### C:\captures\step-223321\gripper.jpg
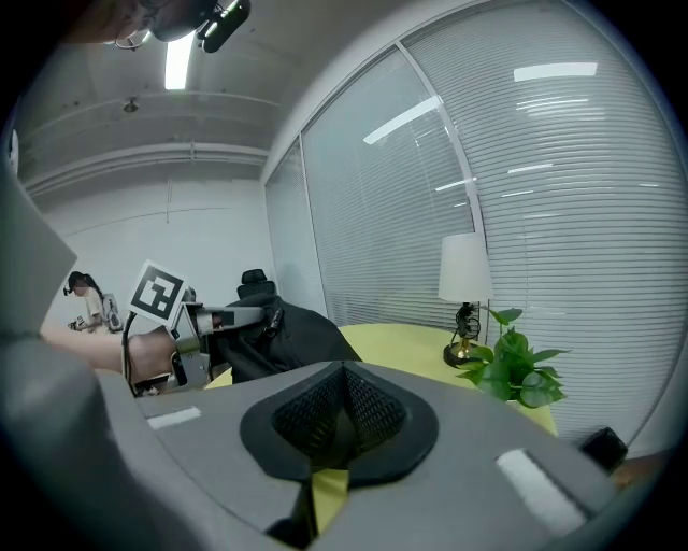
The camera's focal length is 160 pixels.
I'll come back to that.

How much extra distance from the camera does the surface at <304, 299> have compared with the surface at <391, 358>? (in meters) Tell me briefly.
1.08m behind.

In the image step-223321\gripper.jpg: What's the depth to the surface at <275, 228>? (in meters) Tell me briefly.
Its depth is about 1.92m.

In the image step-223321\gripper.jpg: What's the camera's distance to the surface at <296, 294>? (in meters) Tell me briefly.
About 1.76m.

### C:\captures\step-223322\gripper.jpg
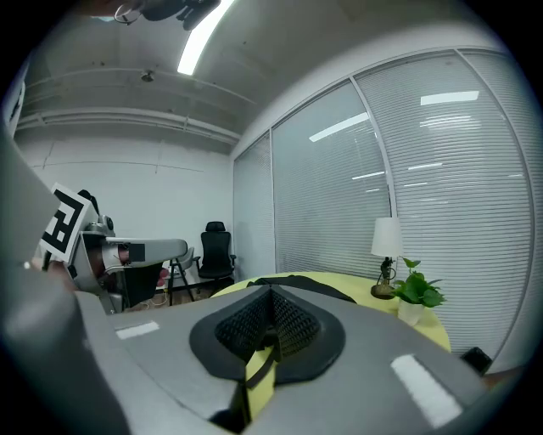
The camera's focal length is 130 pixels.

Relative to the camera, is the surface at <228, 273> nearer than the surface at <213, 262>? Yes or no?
Yes.

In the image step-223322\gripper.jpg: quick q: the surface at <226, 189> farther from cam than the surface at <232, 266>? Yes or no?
Yes.

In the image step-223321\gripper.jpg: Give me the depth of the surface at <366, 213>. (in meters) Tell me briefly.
That's 0.90m.

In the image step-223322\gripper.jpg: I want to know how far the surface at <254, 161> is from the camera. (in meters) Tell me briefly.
The camera is 1.78m from the surface at <254, 161>.

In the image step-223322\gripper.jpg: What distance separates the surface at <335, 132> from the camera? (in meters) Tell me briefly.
Approximately 0.90m.

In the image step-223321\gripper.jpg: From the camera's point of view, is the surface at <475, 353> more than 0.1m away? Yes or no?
Yes.

